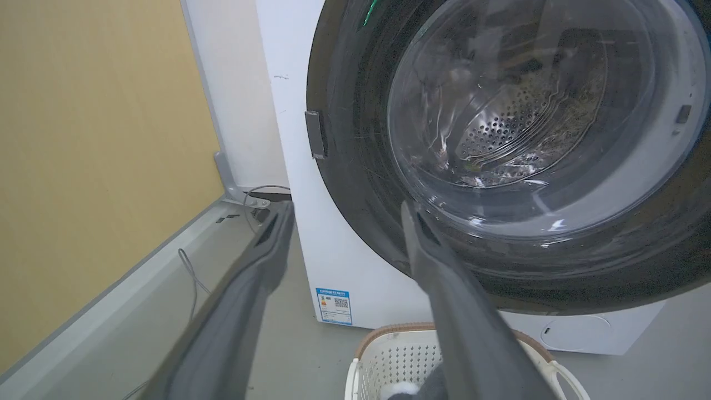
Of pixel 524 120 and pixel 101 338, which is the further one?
pixel 101 338

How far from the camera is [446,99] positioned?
1.193 ft

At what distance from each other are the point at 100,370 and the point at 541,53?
1.01m

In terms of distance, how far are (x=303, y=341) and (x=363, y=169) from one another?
0.45 m

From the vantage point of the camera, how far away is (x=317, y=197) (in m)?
0.44

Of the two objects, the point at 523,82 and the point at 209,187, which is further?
the point at 209,187

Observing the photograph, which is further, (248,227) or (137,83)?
(248,227)

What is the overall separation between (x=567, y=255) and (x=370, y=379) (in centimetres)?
36.1

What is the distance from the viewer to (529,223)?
0.40 m

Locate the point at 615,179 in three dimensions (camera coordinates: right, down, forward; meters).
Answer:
(0.351, -0.017, 0.346)

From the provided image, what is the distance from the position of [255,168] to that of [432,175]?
86.3 centimetres

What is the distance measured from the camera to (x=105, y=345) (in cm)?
63.4

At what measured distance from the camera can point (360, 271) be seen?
499 millimetres

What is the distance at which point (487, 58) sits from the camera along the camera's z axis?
32.8 cm

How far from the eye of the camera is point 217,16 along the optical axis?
0.86m

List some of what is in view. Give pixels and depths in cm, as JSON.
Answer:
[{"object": "washing machine", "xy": [334, 250], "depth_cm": 48.6}, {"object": "small blue-edged sticker", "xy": [334, 305], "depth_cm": 56.5}]

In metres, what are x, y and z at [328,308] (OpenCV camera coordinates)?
(-0.051, 0.246, 0.575)

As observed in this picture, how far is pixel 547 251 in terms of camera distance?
0.38 m
